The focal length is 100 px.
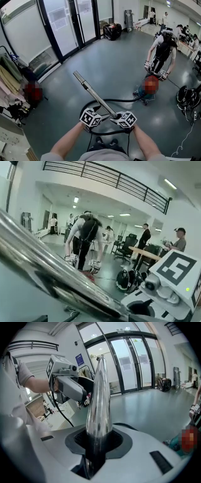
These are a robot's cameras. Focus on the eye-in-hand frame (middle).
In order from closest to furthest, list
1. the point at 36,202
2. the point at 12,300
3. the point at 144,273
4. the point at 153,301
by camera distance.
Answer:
the point at 153,301 < the point at 12,300 < the point at 144,273 < the point at 36,202

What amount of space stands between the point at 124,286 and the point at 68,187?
13.615 ft

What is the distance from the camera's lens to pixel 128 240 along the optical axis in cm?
401.0

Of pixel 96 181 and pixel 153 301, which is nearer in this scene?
pixel 153 301

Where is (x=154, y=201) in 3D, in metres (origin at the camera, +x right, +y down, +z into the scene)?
(2.762, -2.161, 4.868)

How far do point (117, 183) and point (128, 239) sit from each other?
2.469 metres

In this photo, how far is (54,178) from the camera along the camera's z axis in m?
3.454

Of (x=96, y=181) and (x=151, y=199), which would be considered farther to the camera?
(x=151, y=199)

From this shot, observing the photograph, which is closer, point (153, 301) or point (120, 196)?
point (153, 301)

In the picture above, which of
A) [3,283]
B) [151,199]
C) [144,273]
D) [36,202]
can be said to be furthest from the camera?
[151,199]

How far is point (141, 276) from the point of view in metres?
1.789

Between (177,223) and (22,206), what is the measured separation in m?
6.196

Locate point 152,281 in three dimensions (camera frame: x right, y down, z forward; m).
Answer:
(0.094, 0.066, 0.156)

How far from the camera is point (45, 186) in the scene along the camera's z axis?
4097 millimetres

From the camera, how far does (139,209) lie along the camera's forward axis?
15.229 ft

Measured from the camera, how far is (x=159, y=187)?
4.899 meters

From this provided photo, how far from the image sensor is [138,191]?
14.964ft

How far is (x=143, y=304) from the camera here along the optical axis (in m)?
0.153

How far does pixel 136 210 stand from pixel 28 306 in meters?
5.394

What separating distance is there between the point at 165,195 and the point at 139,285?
5.640 metres

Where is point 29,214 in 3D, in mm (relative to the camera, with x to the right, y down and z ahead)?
(-2547, -1147, 3200)

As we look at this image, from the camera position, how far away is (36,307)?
83.2cm

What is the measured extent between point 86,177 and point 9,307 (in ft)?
15.303
